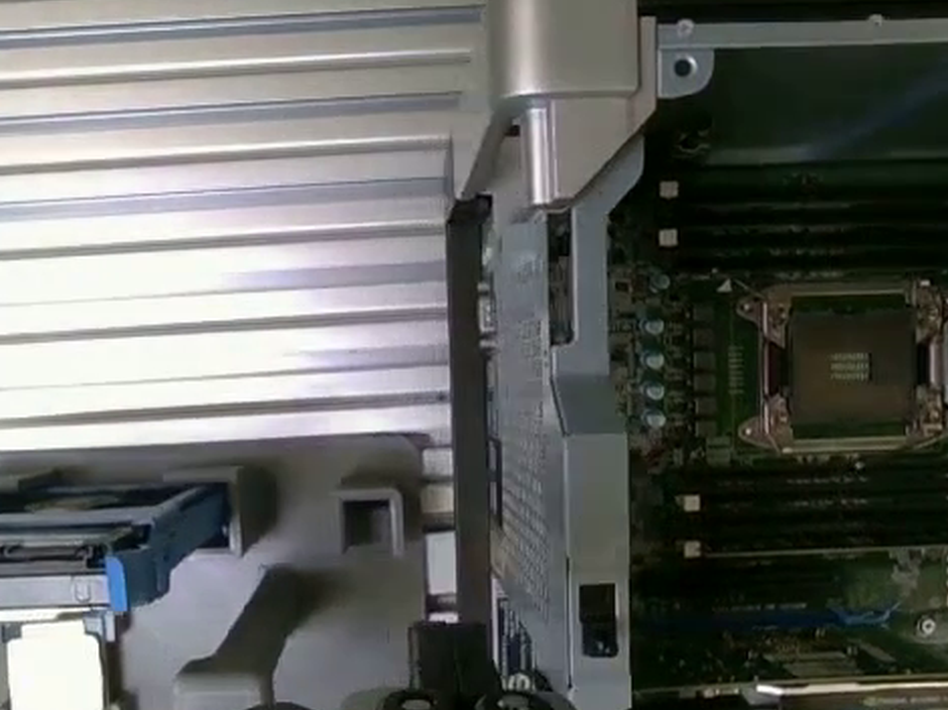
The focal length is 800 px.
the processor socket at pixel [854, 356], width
3.2 in
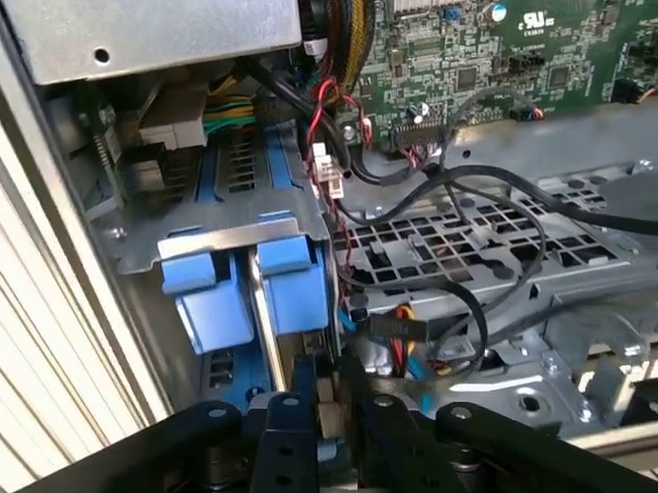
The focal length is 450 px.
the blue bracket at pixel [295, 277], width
0.8 in
